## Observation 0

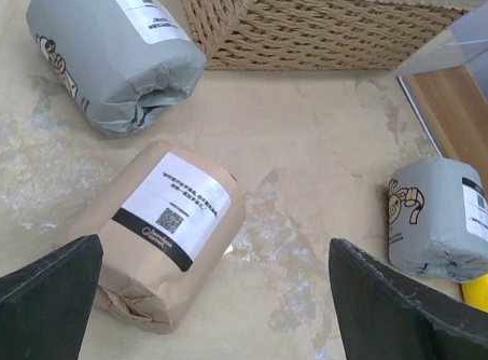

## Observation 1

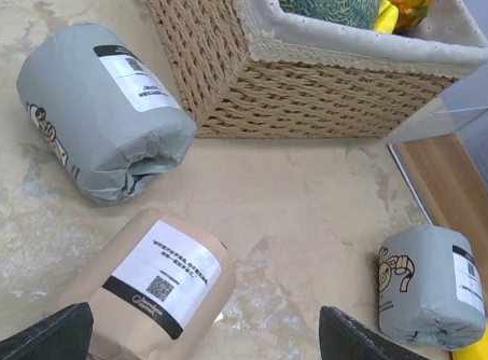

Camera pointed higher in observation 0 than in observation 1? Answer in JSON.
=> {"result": "no"}
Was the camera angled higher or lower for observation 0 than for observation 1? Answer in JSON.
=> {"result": "lower"}
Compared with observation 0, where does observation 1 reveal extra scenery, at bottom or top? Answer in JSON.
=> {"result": "top"}
